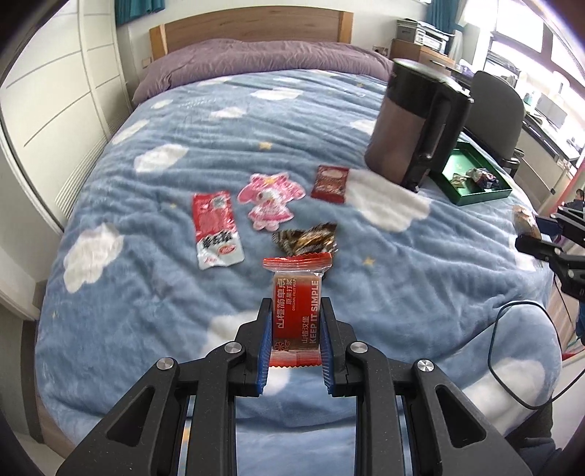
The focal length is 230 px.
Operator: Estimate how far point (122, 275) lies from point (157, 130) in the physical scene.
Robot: I'd say 488 mm.
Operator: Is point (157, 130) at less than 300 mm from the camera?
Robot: No
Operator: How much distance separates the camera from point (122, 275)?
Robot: Estimated at 273 mm.
